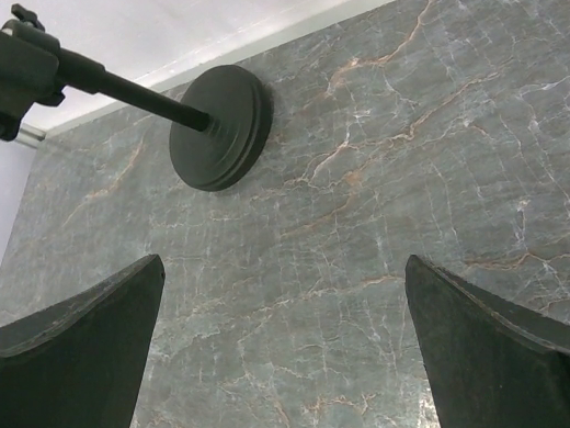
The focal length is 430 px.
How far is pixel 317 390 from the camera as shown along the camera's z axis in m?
0.258

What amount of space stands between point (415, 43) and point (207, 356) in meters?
0.268

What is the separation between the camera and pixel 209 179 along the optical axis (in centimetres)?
35.9

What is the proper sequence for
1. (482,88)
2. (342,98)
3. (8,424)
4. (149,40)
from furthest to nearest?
(149,40) > (342,98) > (482,88) > (8,424)

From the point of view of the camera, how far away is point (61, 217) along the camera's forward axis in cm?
57.1

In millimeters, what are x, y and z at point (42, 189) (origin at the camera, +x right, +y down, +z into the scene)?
(-367, -37, 647)

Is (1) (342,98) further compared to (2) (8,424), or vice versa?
(1) (342,98)

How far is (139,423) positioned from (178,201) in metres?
0.192

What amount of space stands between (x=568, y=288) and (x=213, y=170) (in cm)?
26.0

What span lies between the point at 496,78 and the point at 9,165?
2.583 ft

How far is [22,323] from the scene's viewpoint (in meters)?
0.092

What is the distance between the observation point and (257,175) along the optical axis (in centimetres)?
34.7

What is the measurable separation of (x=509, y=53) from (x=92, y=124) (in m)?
0.532

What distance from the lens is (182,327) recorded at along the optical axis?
352mm

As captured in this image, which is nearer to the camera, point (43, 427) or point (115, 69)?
point (43, 427)

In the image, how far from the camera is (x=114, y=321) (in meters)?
0.109

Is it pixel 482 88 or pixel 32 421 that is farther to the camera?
pixel 482 88

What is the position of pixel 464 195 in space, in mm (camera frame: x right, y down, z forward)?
(99, -10, 234)

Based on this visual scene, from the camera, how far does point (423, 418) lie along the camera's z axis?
0.215 meters

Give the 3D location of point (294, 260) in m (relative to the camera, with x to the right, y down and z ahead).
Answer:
(0.007, 0.032, 0.298)

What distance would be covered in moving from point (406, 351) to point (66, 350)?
0.187 meters

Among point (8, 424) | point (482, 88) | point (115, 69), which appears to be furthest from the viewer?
point (115, 69)

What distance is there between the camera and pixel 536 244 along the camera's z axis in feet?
0.671
